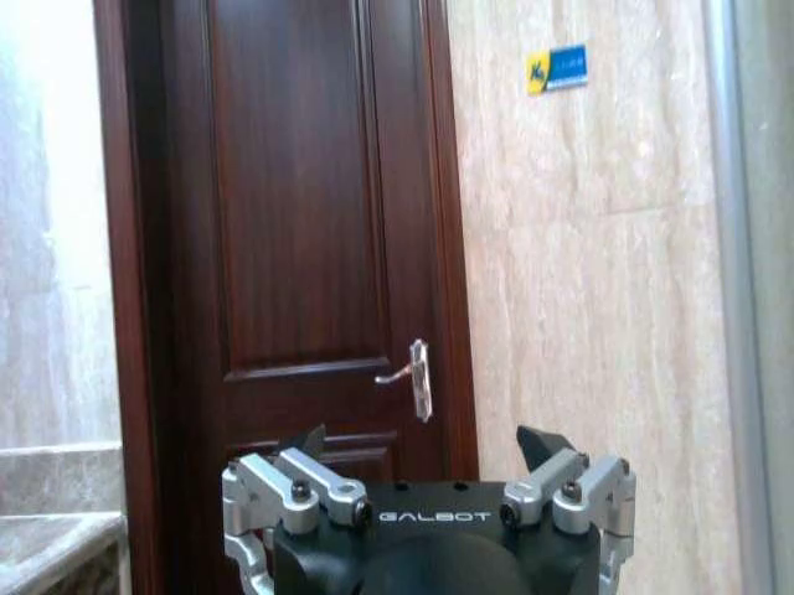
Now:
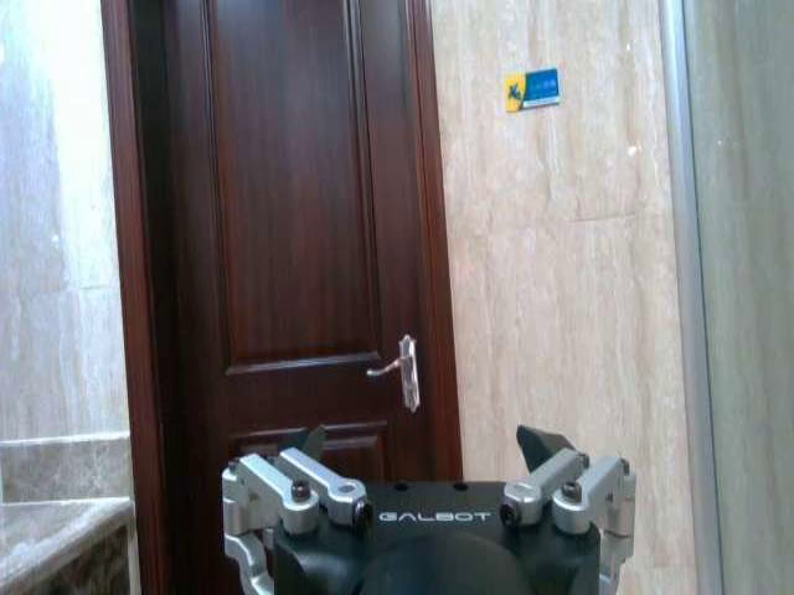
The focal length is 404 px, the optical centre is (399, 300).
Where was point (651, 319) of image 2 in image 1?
[691, 322]
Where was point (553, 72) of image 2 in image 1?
[581, 49]
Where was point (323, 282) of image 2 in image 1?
[328, 281]
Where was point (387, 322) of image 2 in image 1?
[397, 326]
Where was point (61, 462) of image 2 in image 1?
[49, 474]
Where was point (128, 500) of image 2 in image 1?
[119, 515]
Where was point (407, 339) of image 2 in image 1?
[419, 343]
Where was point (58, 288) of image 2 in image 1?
[48, 288]
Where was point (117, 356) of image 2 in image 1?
[109, 361]
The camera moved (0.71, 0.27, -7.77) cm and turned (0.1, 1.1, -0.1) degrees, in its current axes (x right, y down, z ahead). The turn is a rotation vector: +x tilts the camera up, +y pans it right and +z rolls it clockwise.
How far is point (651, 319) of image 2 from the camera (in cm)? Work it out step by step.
In image 1: (691, 322)
Lens distortion: small
With the camera's turn undone = (691, 322) rotated by (-0.1, -1.1, 0.1) degrees = (679, 323)
Disparity in x = 679 − 651 = 28 px
Pixels from centre = 679 − 399 = 280 px
Depth = (focal length × move right − pixels from centre × move ahead) / disparity = (404 × 0.71 − 280 × (-7.77)) / 28 = (286.84 − (-2175.6)) / 28 = 2462.44 / 28 = 87.9 cm
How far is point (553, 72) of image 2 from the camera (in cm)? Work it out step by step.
In image 1: (581, 49)
Lens distortion: small, but non-square pixels can throw off triangulation
Depth by eye ≈ 91.0 cm
